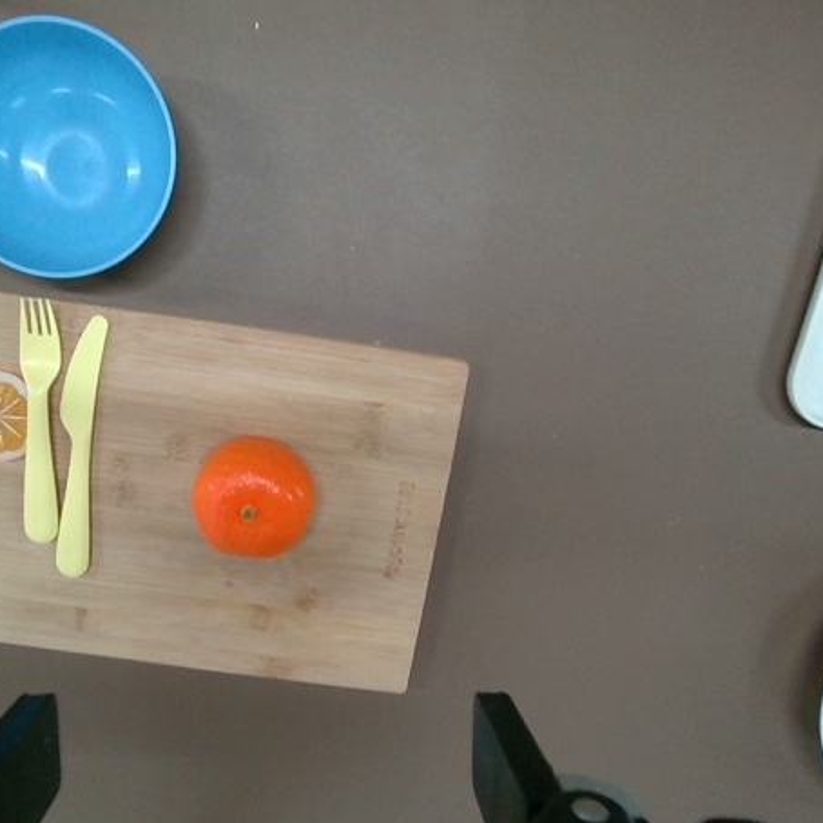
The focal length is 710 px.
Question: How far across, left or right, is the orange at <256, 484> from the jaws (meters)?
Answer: It's 0.022 m to the left.

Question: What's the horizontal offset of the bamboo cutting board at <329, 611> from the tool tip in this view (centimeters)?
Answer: Looks like 2.1 cm to the right.

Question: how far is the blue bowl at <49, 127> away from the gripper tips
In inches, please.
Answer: 14.9 in.

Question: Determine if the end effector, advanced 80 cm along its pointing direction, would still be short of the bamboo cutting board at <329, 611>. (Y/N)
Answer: N

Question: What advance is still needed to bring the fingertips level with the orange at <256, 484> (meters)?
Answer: That'd be 0.244 m.

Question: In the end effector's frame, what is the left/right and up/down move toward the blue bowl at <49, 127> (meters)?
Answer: It's 0.145 m to the left and 0.225 m up.

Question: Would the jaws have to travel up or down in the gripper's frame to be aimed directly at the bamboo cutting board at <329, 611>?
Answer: It's down in the gripper's frame.

